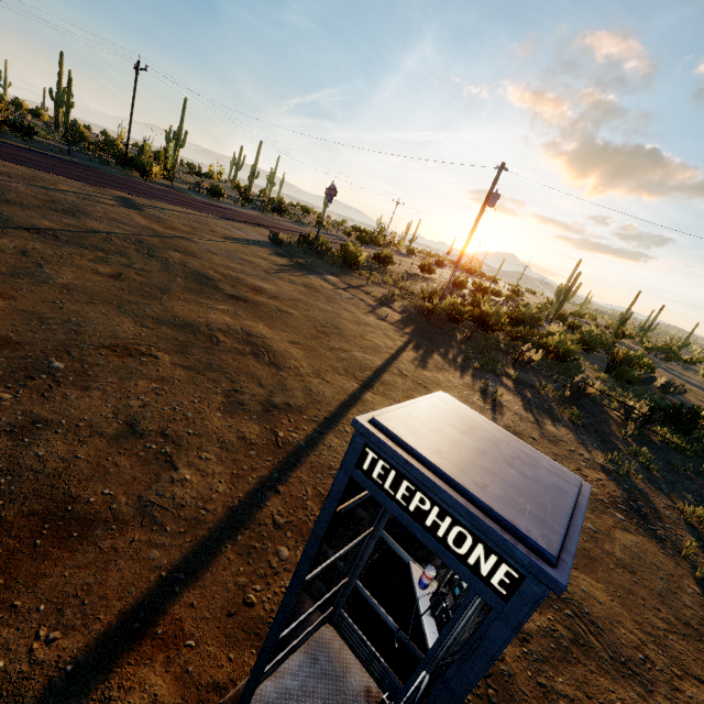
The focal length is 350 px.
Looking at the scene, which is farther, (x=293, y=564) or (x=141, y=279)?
(x=141, y=279)

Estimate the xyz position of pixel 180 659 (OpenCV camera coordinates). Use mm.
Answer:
(-1365, 2453, 2809)

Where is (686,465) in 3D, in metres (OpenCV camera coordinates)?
(10.93, 3.71, 11.48)

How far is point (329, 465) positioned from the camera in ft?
18.2

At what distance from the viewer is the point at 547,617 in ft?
14.6

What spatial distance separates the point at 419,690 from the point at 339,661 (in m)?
1.47

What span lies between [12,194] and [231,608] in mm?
15971

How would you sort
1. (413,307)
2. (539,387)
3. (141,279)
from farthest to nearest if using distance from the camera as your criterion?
(413,307) → (539,387) → (141,279)

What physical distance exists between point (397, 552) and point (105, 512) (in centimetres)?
307

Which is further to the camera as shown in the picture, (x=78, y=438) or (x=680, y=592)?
(x=680, y=592)

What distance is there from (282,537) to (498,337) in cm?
1955

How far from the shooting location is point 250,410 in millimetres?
6152

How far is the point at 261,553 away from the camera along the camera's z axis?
3.88m

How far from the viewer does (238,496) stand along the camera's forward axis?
4430 mm

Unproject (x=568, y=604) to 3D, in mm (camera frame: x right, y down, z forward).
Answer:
(2919, 3409, 4754)

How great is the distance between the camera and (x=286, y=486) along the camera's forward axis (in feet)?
15.9

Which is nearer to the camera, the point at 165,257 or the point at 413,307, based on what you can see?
the point at 165,257

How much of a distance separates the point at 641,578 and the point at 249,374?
25.5ft

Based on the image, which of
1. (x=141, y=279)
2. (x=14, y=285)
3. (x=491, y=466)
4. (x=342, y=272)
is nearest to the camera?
(x=491, y=466)

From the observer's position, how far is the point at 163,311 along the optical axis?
8359 millimetres

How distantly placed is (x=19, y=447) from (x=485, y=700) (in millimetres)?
5541

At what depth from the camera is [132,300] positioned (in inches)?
330

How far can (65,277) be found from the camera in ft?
27.0
